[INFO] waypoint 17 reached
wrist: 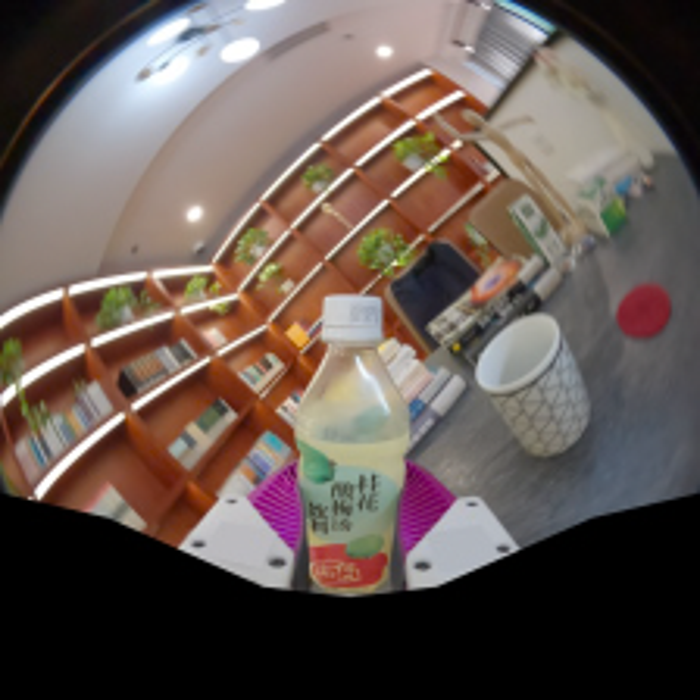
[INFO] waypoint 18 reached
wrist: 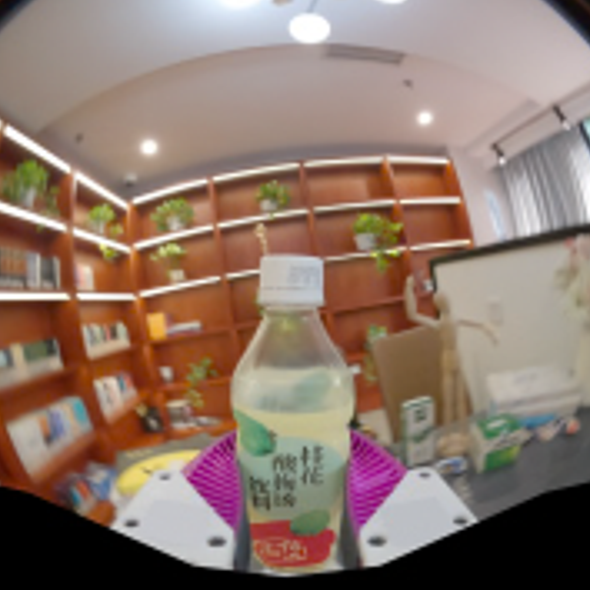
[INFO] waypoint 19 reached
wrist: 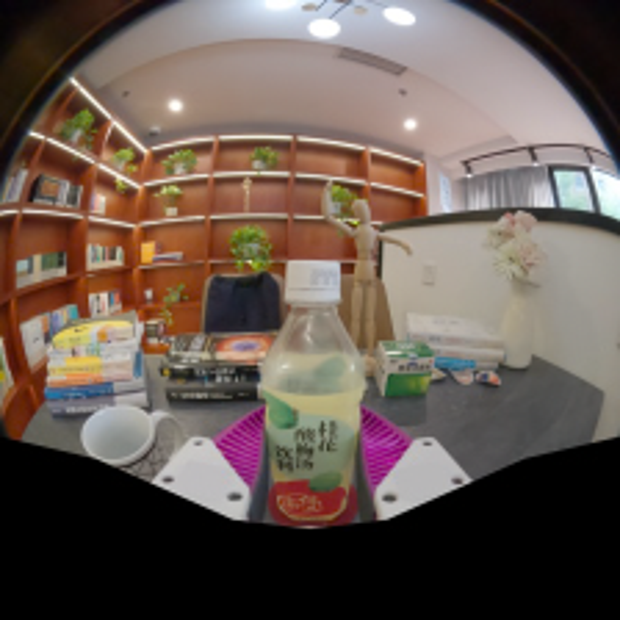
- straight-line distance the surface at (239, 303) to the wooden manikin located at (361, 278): 2 feet.
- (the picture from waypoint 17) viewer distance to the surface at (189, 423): 5 feet.
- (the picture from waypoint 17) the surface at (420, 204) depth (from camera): 7 feet.
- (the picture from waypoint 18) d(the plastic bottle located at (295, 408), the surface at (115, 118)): 7 feet.
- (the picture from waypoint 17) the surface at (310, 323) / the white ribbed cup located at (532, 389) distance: 9 feet.
